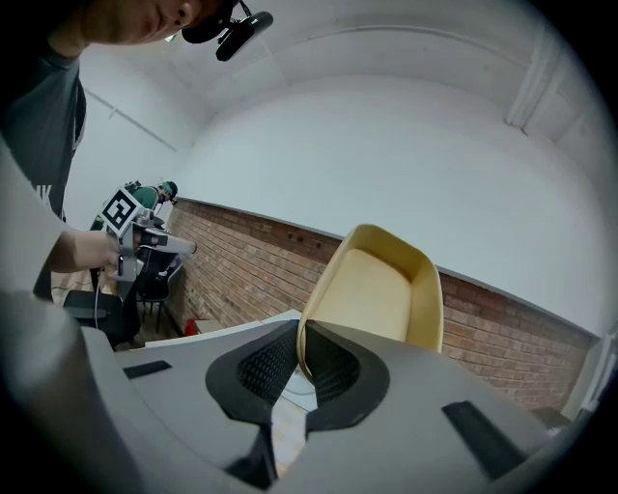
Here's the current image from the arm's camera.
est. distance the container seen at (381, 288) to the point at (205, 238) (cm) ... 151.9
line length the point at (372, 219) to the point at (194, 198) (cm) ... 160.8
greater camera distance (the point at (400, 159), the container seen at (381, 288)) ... point at (400, 159)
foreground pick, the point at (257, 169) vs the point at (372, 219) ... point at (372, 219)
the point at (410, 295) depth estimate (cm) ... 15.6
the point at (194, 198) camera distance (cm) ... 122.7
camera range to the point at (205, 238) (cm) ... 122.8
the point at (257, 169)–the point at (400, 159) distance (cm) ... 91.6
